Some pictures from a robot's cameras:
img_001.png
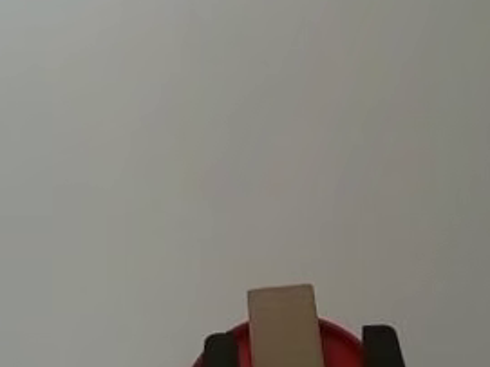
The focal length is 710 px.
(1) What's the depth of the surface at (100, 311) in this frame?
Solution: 23.3 cm.
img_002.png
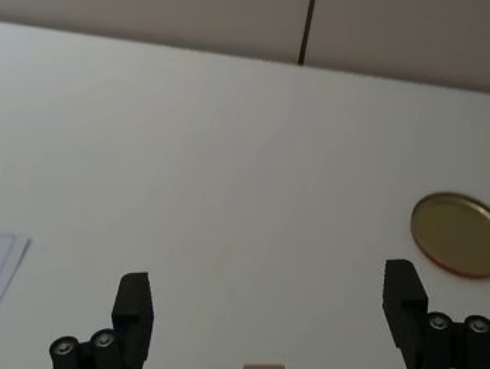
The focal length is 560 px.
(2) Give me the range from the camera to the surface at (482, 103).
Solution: 41.3 cm.
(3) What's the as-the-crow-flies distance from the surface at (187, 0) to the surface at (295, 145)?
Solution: 14.3 cm.
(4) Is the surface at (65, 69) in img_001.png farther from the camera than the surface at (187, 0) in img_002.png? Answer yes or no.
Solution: No.
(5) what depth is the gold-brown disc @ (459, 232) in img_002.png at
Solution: 33.5 cm.
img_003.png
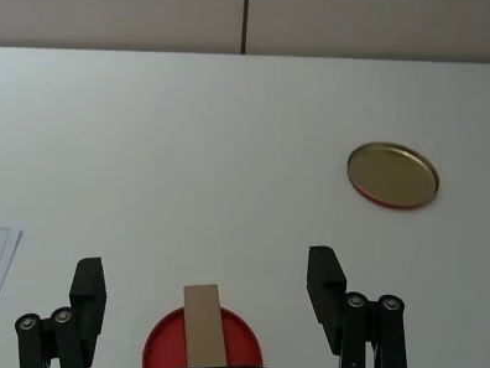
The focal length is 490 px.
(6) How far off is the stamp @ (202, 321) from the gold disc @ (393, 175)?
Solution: 18.8 cm.
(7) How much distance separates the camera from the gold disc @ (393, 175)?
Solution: 36.1 cm.
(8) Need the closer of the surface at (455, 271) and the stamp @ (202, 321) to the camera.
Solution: The stamp @ (202, 321).
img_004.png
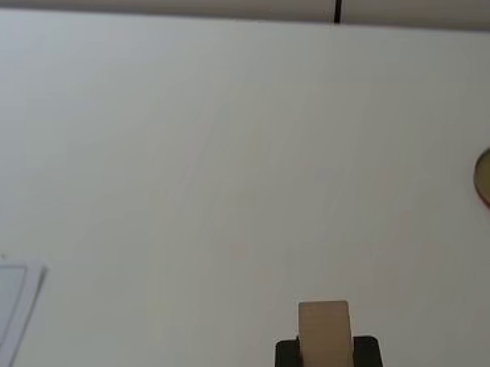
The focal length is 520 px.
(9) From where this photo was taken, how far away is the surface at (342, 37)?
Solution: 36.1 cm.
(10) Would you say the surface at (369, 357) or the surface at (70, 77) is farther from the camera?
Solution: The surface at (70, 77).
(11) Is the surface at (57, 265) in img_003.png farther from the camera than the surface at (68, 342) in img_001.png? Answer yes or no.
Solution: Yes.
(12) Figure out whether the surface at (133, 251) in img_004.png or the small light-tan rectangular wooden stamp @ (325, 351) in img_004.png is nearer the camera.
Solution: The small light-tan rectangular wooden stamp @ (325, 351) in img_004.png.
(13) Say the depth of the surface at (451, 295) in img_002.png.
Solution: 31.3 cm.
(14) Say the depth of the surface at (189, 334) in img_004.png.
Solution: 23.9 cm.
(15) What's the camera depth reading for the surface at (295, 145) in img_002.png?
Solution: 37.5 cm.
